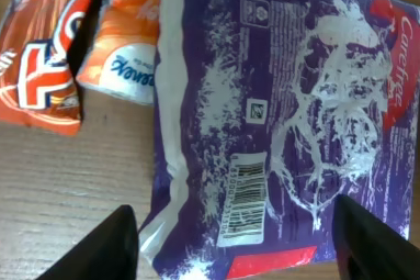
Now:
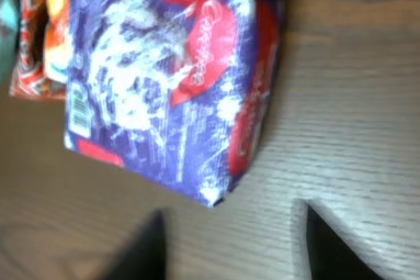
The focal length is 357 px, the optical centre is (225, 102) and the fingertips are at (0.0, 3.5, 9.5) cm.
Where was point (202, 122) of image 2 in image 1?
[401, 146]
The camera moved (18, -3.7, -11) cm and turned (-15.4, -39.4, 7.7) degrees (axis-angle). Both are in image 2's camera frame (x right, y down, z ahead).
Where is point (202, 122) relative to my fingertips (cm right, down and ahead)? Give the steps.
In image 1: (401, 146)
Lens distortion: small
Corrected for the turn = (401, 146) rotated by (15.4, 39.4, -7.7) degrees = (1031, -47)
Shift in x = 1031 − 202 = 829 px
Pixels from centre = 1031 − 225 = 806 px
Depth = (focal length × move right − pixels from centre × move ahead) ÷ shift = (357 × 18 − 806 × (-11)) ÷ 829 = (6426 − (-8866)) ÷ 829 = 15292 ÷ 829 = 18.4 cm
Right of the camera = (x − centre x) × depth ÷ focal length = (202 − 225) × 18.4 ÷ 357 = -1.2 cm
Down from the camera = (y − centre y) × depth ÷ focal length = (122 − 102) × 18.4 ÷ 357 = 1.0 cm
Offset = (right, down, depth) − fingertips = (-1.2, 1.0, 18.4) − (0.0, 3.5, 9.5) = (-1.2, -2.5, 8.9) cm
Between the fingers? no
